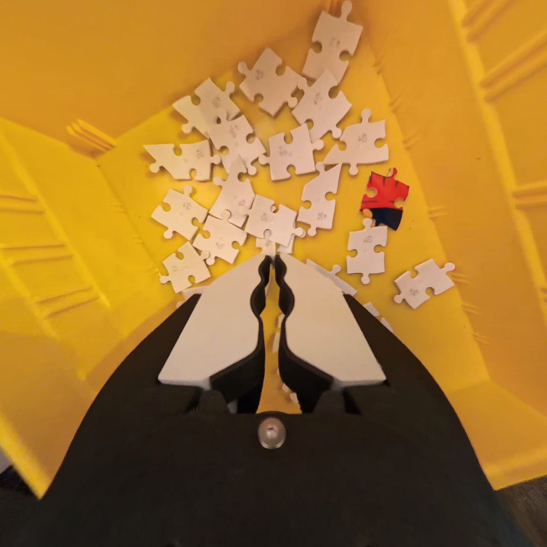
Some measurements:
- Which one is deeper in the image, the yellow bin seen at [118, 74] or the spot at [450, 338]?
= spot at [450, 338]
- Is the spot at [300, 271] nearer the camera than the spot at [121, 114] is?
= yes
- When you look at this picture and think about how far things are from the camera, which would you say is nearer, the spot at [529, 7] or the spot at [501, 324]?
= spot at [529, 7]
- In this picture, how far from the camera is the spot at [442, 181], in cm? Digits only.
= 13.0
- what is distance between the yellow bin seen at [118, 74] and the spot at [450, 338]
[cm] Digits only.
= 25.4
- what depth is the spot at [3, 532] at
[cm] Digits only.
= 19.9
